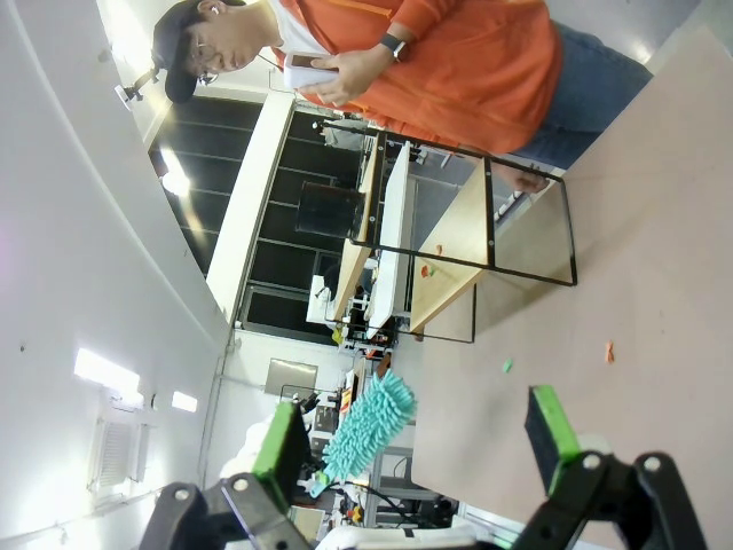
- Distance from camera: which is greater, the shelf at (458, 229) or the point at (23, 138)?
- the point at (23, 138)
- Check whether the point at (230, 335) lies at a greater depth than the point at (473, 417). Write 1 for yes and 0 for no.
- 1
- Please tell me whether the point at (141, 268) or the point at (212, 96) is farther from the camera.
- That would be the point at (212, 96).
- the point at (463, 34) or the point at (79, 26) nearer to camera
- Should be the point at (463, 34).
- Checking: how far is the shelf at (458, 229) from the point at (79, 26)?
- Just about 2.10 m.
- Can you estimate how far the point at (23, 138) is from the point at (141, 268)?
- Best guess: 1.59 m.
